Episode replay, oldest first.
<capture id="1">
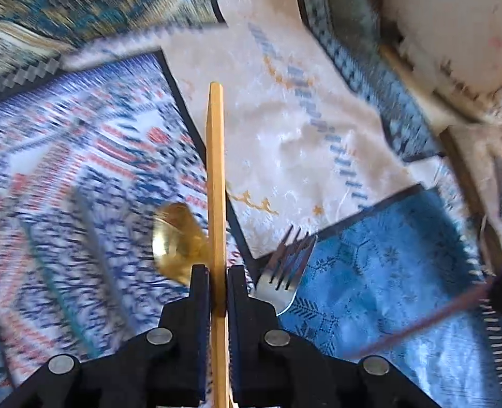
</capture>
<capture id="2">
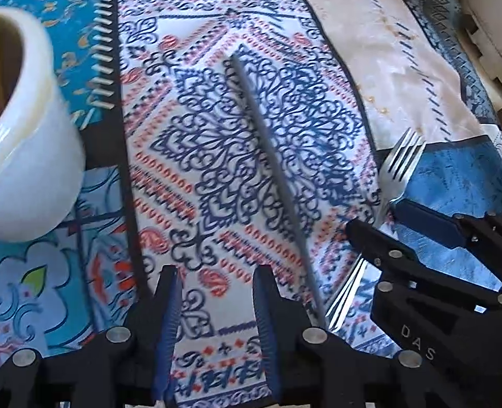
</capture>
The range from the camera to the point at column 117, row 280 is 6 inches.
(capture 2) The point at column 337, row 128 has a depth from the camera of 8 inches.
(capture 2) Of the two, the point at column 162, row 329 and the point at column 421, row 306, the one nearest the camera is the point at column 162, row 329.
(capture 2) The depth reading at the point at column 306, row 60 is 9 inches.
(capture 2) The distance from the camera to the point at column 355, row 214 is 8 inches.
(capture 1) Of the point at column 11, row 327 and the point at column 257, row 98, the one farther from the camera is the point at column 257, row 98.
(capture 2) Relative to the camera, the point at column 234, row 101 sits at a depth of 8 inches.
